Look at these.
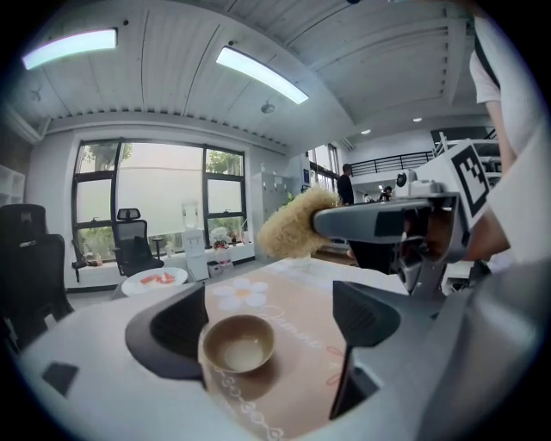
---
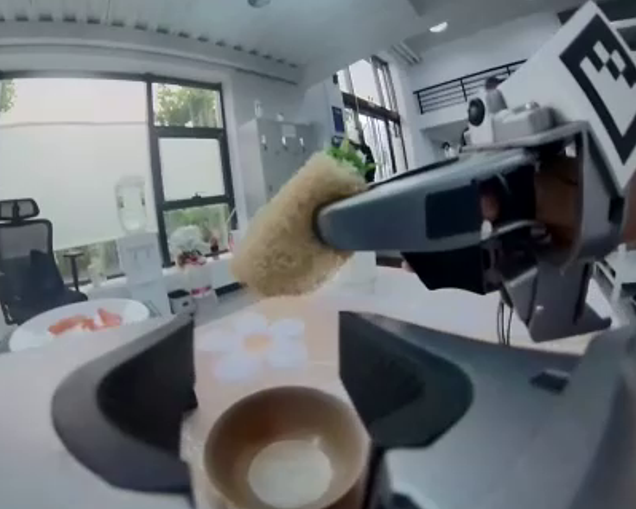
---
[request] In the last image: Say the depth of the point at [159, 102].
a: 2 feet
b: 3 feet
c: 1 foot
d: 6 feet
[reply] d: 6 feet
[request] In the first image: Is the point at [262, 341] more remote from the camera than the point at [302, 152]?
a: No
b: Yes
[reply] a: No
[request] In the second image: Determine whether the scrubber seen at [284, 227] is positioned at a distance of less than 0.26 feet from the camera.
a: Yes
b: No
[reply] b: No
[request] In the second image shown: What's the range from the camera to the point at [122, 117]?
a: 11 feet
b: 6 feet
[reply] b: 6 feet
